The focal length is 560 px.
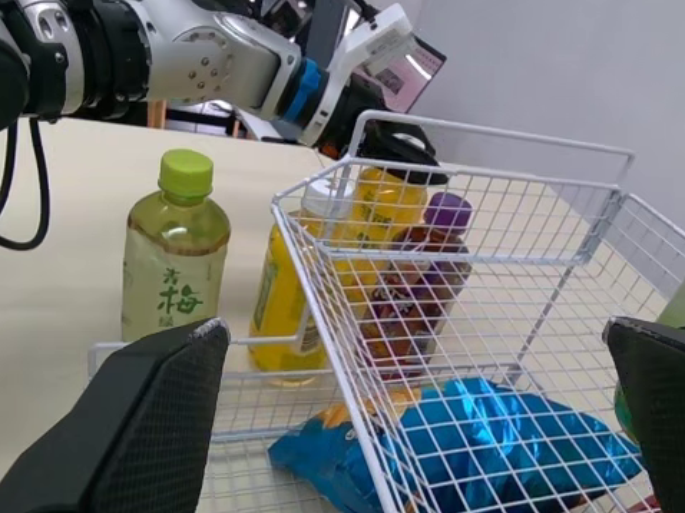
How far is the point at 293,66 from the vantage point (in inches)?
14.94

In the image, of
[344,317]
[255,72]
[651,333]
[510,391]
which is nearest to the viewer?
[651,333]

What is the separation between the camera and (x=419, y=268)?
0.36 m

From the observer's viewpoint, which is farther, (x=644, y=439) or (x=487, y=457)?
(x=487, y=457)

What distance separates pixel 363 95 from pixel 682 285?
260mm

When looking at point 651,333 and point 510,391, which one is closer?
point 651,333

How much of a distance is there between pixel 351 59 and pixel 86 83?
0.16 m

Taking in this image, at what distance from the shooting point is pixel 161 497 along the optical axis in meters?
0.07

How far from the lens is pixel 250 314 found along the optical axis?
44.1 centimetres

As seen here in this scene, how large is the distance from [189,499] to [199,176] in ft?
0.82

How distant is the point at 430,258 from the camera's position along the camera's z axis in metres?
0.31

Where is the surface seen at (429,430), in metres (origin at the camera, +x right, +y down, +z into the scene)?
(0.040, 0.080, 0.253)

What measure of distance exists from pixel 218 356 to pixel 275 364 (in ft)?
0.96

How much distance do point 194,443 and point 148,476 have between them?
15 millimetres

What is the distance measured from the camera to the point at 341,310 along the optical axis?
0.23 m

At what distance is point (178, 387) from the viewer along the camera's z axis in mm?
77

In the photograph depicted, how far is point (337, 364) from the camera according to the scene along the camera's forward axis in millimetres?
180

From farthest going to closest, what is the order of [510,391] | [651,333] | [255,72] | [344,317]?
[255,72] → [510,391] → [344,317] → [651,333]

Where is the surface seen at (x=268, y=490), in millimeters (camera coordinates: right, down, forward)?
(-43, 136, 323)

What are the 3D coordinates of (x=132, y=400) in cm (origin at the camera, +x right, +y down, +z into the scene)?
(-2.5, 1.7, 6.7)

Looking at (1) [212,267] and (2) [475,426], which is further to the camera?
(1) [212,267]

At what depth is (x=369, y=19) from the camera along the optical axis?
0.39 m

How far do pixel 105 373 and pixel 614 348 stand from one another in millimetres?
85
